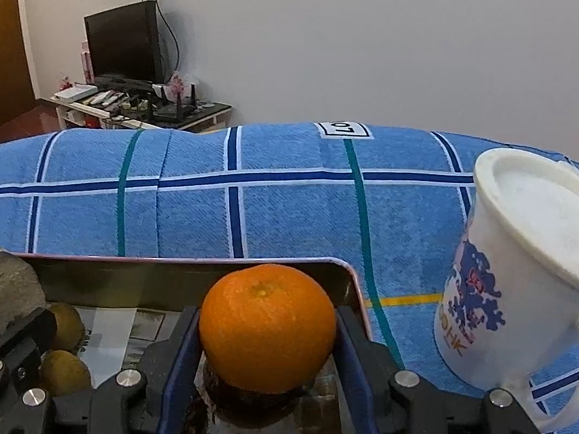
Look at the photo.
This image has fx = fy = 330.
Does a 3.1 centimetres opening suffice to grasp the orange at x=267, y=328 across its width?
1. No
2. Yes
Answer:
1
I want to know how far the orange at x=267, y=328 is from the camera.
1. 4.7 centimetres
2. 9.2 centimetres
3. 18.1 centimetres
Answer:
2
